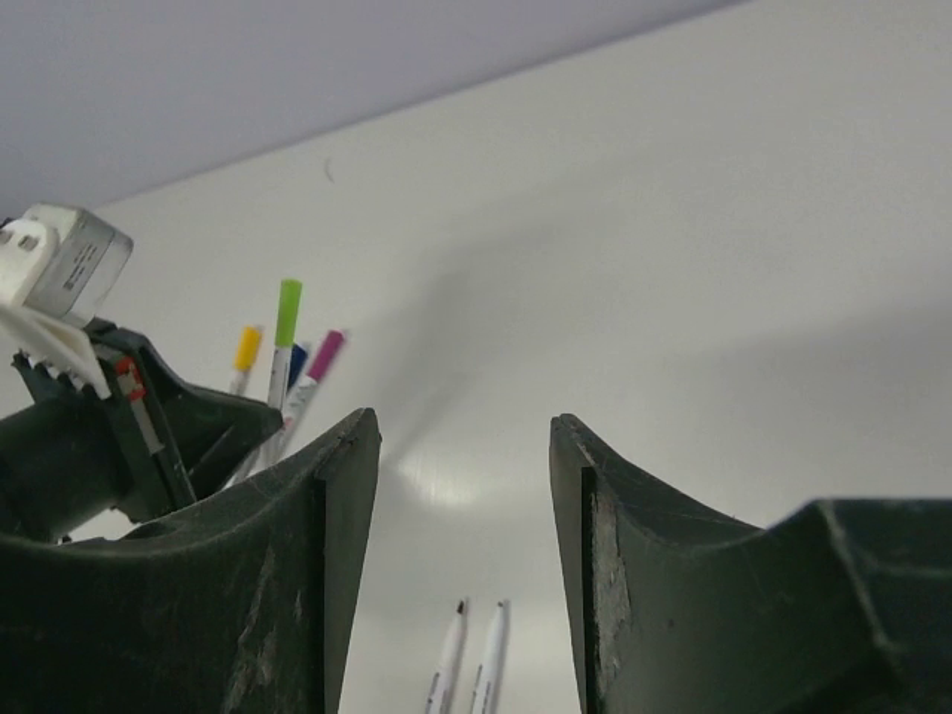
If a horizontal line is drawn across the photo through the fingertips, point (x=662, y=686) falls below it.
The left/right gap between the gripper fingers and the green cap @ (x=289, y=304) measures 118 millimeters left.
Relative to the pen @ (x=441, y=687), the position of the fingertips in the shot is higher.
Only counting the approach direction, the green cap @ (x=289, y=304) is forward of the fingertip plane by 166 millimeters.
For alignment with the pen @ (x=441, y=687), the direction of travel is left.
